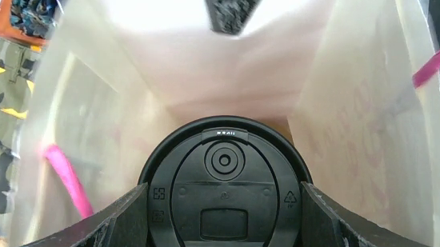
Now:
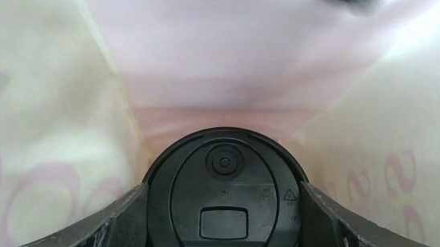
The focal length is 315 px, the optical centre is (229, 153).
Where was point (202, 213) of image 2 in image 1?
moved
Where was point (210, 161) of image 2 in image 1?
moved
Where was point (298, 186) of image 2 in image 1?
on the gripper
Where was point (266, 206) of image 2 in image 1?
moved
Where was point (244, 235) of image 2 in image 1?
moved
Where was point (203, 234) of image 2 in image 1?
moved
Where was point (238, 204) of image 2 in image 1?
moved
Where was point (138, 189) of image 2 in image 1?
on the gripper
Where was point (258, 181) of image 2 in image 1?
moved
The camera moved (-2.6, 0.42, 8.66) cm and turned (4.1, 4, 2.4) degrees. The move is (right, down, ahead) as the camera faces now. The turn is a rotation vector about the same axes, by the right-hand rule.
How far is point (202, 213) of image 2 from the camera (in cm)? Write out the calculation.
Match in image 1: it moved, so can't triangulate
Depth by eye: about 14.1 cm
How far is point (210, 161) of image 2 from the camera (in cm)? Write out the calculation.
Match in image 1: it moved, so can't triangulate
Depth by eye: about 14.5 cm
